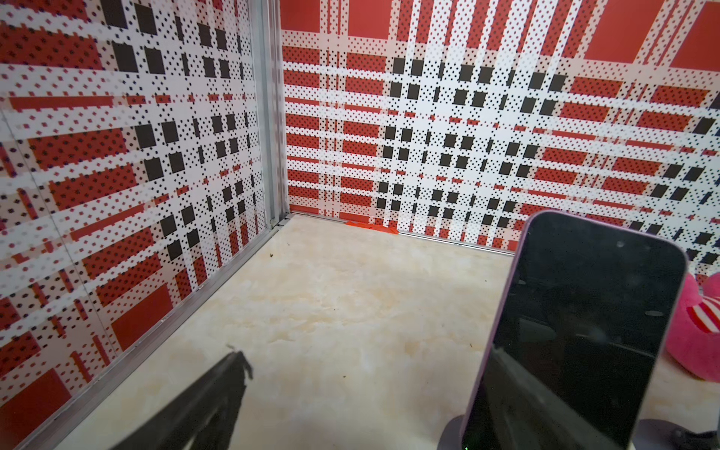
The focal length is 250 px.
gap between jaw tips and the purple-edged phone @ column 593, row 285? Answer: about 0.130 m
